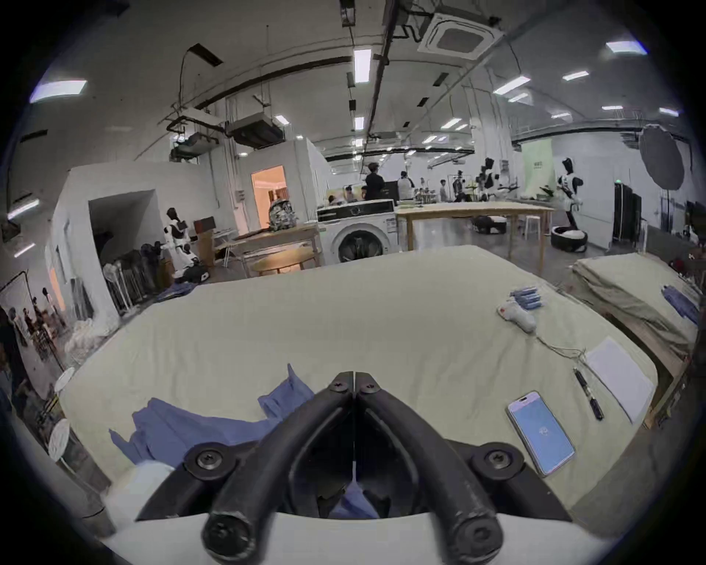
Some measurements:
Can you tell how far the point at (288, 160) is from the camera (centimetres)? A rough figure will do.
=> Around 554 centimetres
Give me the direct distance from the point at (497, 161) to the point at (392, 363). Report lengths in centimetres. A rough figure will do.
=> Around 705 centimetres
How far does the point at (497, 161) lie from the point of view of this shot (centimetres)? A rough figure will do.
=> Around 459 centimetres
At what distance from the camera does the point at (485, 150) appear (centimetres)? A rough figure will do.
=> Around 458 centimetres
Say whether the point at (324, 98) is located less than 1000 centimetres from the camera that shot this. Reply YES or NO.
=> YES
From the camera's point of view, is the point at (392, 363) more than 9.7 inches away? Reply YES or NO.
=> YES
